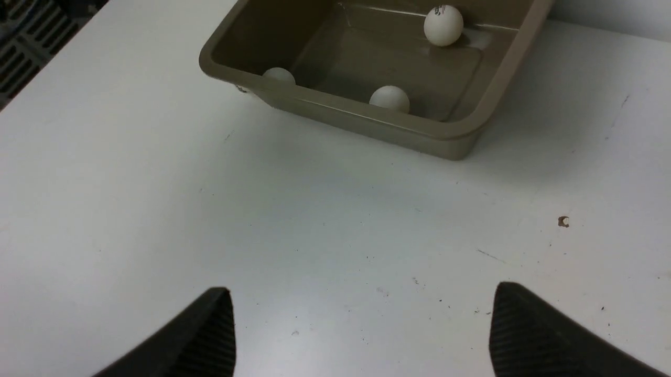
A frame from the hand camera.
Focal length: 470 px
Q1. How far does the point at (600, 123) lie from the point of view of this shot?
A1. Roughly 0.425 metres

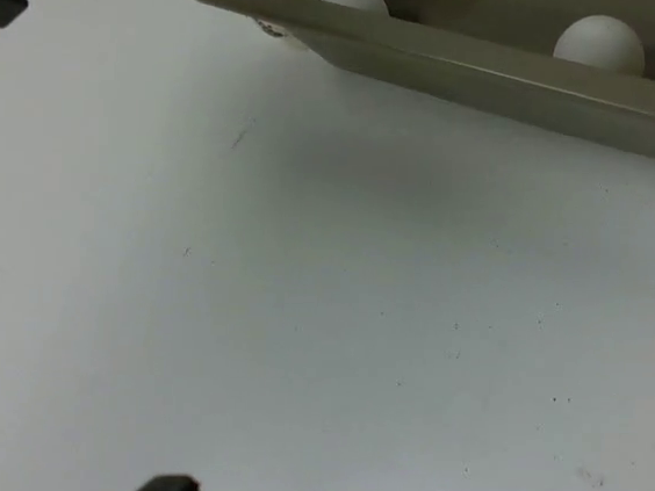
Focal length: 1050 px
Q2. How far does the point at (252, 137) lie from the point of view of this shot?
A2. Roughly 0.566 metres

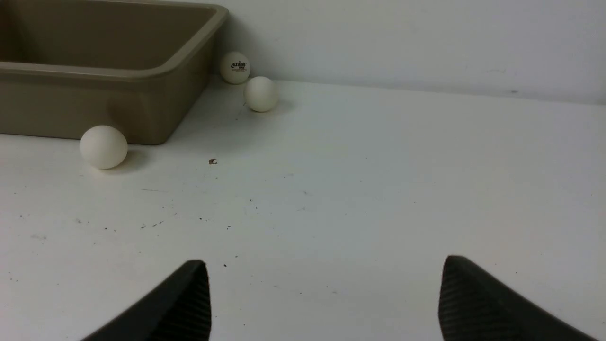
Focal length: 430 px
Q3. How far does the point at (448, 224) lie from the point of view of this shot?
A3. Roughly 0.363 metres

